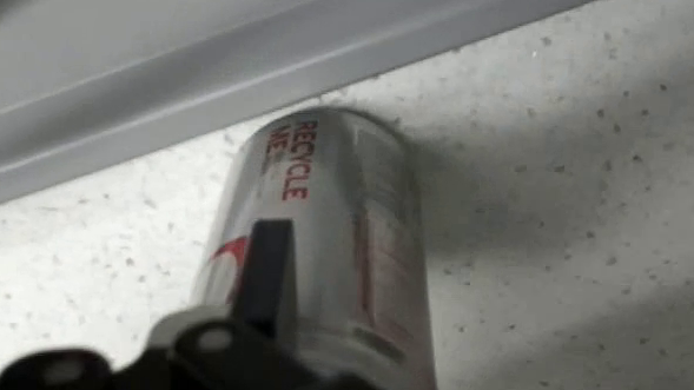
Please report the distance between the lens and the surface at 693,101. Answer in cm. 24.4 centimeters
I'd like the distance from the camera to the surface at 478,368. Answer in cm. 29.9 centimeters
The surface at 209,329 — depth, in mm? 116 millimeters
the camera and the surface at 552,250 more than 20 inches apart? No
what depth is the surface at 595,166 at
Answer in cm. 25.6 centimeters
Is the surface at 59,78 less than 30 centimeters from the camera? Yes
